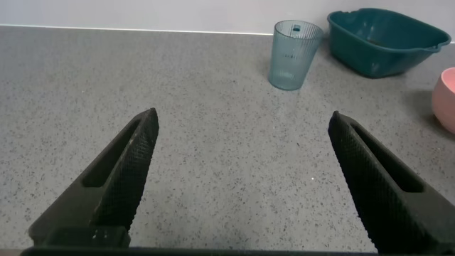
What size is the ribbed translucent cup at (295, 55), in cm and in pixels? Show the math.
Physical size ≈ 13.0 cm
Opposite edges: (291, 90), (300, 20)
Size in pixels = √((300 - 291)² + (90 - 20)²) = 71 px
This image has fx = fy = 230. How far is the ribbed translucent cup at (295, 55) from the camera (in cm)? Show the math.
Depth = focal length × physical size / size in pixels = 230 × 13.0 / 71 = 42.1 cm
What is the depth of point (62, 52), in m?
0.53
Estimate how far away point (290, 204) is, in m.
0.28
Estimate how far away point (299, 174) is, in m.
0.31
